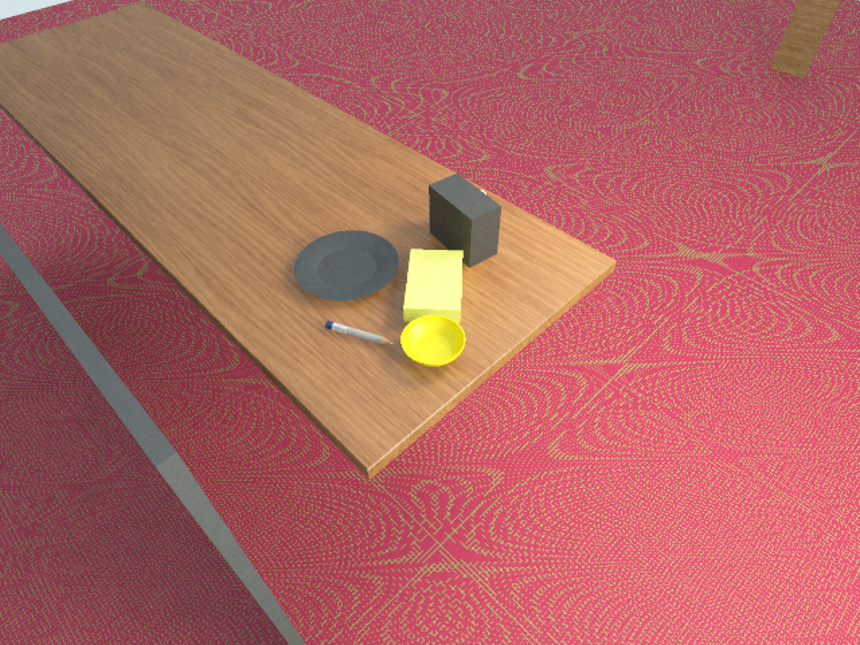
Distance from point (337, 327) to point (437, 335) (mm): 171mm
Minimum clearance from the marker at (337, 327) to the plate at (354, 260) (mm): 44mm
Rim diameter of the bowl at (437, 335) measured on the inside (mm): 101mm
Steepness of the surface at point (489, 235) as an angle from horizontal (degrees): 90°
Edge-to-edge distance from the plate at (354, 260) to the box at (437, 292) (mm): 22mm
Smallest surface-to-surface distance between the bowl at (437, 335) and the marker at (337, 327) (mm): 23mm
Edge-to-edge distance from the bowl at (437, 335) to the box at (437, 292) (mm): 12mm
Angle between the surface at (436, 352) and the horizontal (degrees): 0°
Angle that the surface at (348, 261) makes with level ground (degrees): 0°
